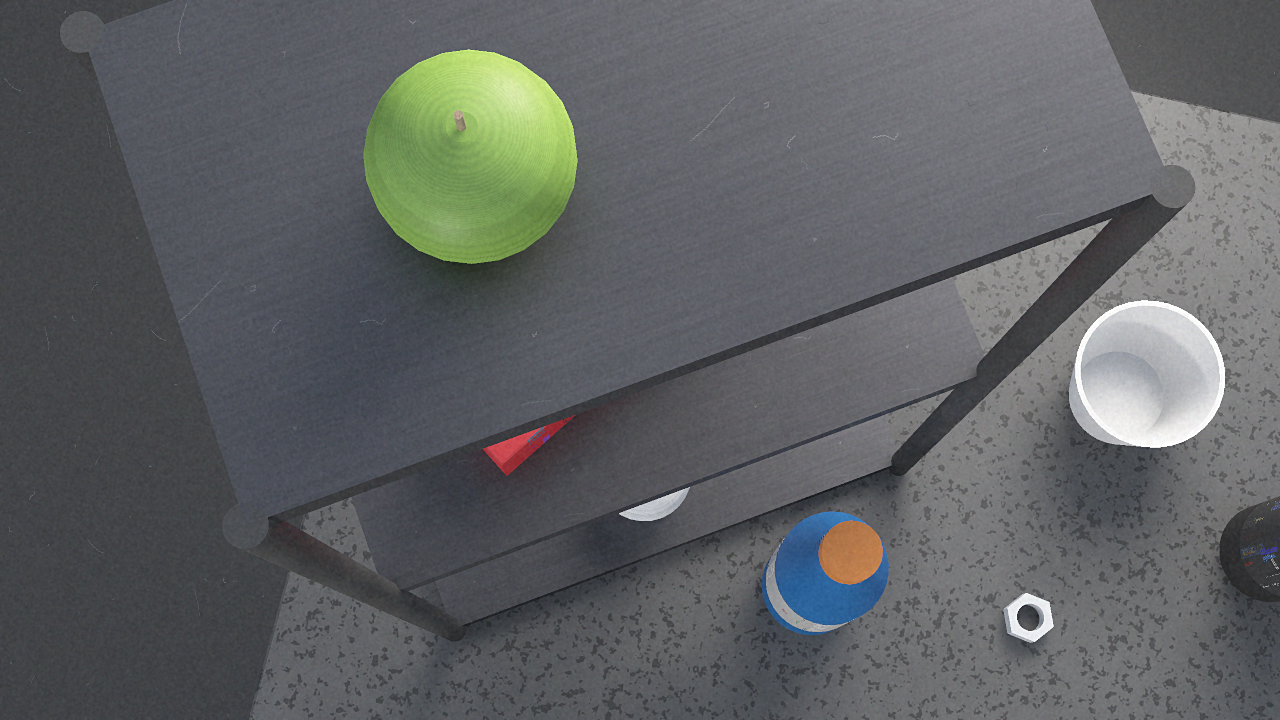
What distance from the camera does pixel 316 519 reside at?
3.767 ft

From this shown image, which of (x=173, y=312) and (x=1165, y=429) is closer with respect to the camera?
(x=1165, y=429)

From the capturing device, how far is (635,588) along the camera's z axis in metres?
1.140

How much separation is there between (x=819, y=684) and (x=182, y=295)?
0.663 metres

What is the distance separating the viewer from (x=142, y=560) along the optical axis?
6.275ft

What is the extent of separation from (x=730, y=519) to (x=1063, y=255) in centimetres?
27.3

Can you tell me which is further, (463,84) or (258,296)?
(258,296)

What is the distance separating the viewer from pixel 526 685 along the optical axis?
112.8 cm

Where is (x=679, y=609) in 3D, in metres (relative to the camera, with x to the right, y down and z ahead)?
(0.024, 0.152, 1.137)

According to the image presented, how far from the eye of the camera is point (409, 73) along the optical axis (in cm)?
51.7

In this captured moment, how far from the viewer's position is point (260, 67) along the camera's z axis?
1.851 feet

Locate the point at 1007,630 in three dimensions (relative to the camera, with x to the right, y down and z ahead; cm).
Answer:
(22.4, 16.5, 113.2)

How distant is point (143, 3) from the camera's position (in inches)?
79.89

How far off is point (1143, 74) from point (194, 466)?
1.093 meters

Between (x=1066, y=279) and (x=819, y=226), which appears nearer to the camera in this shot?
(x=819, y=226)

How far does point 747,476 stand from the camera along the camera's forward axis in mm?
1136

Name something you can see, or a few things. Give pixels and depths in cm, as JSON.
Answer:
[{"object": "nut", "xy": [1042, 613], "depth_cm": 112.5}, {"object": "bottle", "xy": [825, 573], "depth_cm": 93.3}]

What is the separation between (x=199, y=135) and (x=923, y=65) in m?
0.219
